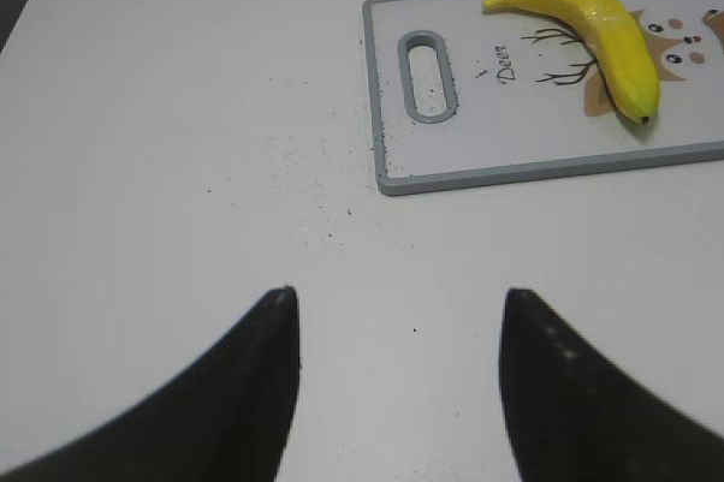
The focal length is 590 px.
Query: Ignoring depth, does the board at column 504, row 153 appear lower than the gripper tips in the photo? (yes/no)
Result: no
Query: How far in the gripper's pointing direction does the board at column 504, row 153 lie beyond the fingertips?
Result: 306 mm
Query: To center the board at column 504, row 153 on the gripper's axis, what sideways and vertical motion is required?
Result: right: 80 mm / down: 63 mm
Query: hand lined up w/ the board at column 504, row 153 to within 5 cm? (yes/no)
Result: no
